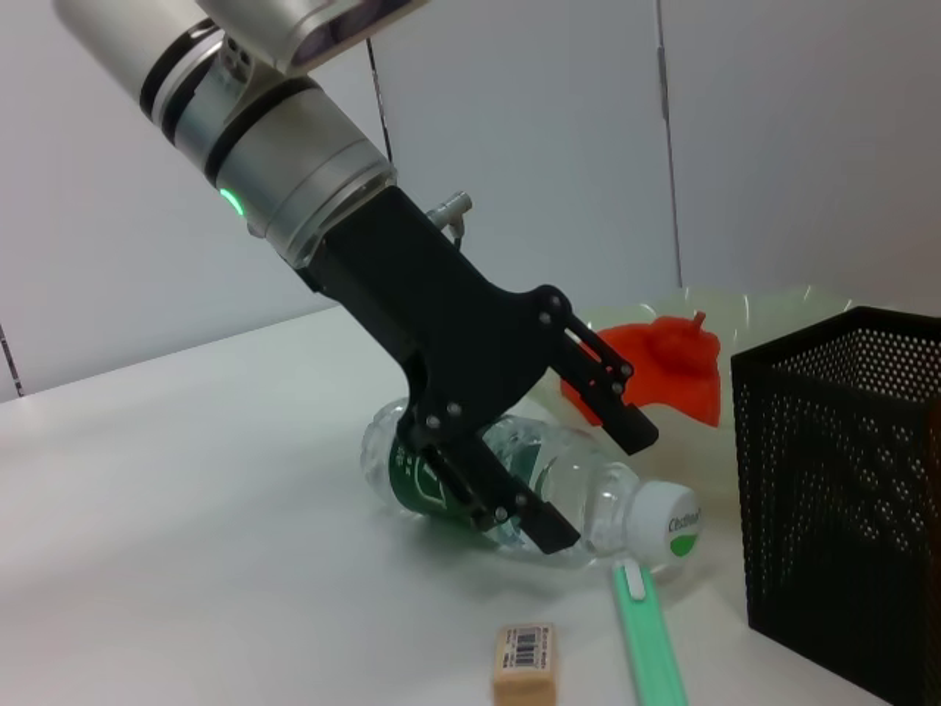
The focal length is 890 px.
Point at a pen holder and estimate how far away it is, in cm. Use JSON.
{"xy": [838, 400], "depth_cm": 27.4}
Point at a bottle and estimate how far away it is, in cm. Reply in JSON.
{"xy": [625, 515], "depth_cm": 37.1}
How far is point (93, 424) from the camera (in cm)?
68.5
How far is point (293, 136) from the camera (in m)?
0.32
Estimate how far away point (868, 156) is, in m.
0.50
